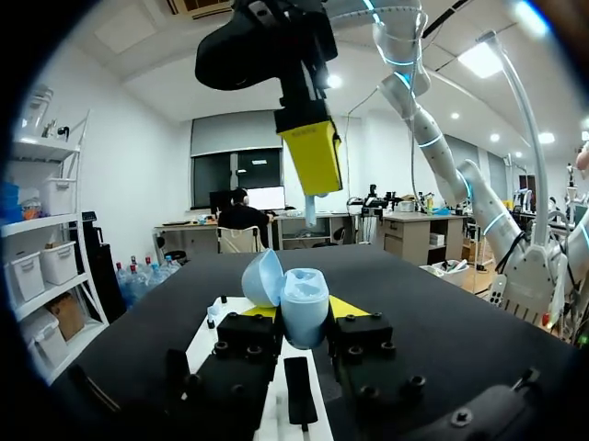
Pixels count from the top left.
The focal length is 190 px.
As for the point at (x=167, y=322) and the point at (x=165, y=177), the farther away is the point at (x=165, y=177).
From the viewpoint of this photo, the point at (x=293, y=139) is 3.4 inches away.
The scene depth at the point at (x=246, y=99) is 88.6 inches.
Of the point at (x=236, y=179) and the point at (x=208, y=273), the lower depth value goes to the point at (x=208, y=273).
From where the picture was taken, the point at (x=273, y=275) is about 4.3 inches away.
The distance separating the point at (x=165, y=177) and the point at (x=246, y=99) is roughly 65.7 inches.
